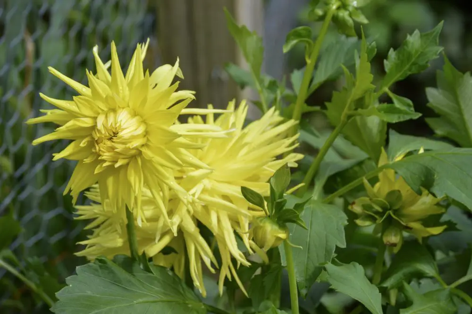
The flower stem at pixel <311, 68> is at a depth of 65.8 cm.
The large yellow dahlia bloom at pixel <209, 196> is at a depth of 60.2 cm.
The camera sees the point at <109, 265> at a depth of 60.3 cm.
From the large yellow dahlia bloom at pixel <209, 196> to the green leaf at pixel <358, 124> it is 15.9 cm.
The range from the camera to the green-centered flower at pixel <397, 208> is 64.3 cm.
